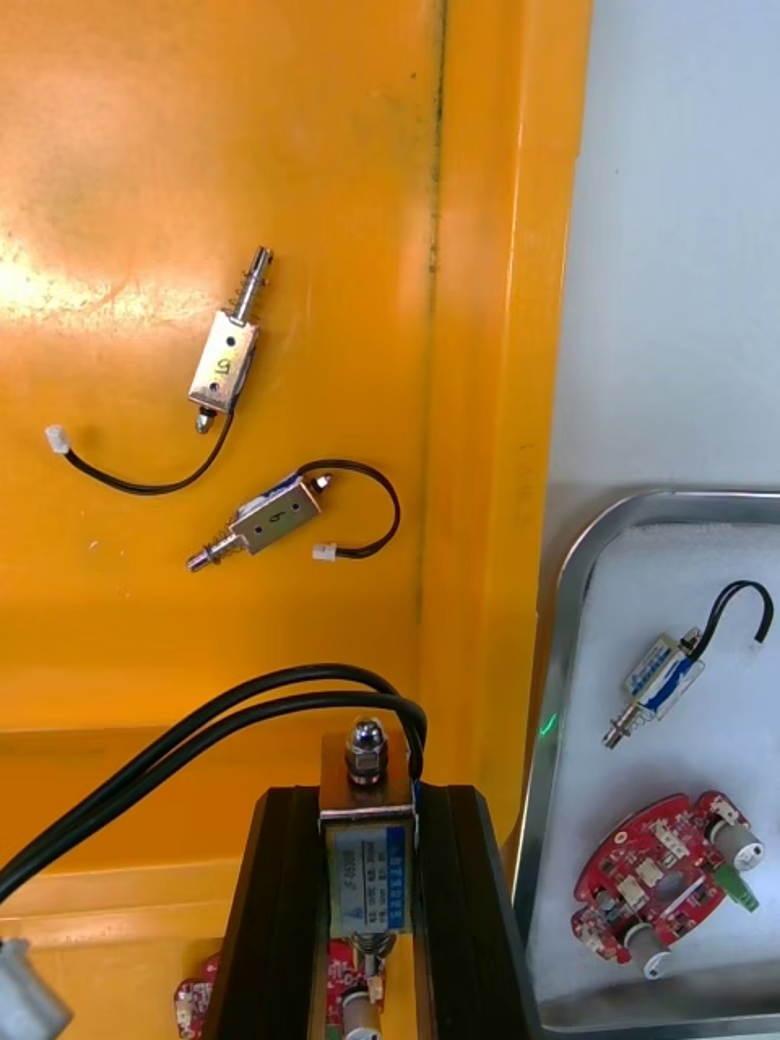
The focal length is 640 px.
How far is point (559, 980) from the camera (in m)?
0.303
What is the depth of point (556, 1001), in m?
0.298
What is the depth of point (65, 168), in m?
0.198
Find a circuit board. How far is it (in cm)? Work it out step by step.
Location: (665, 865)
Opposite edges: (588, 945), (731, 803)
Span in the image = √((731 − 588)² + (945 − 803)²) = 202 px
True span ≈ 9.0 cm
Depth = focal length × true span ÷ span in the image = 640 × 9.0 ÷ 202 = 28.5 cm
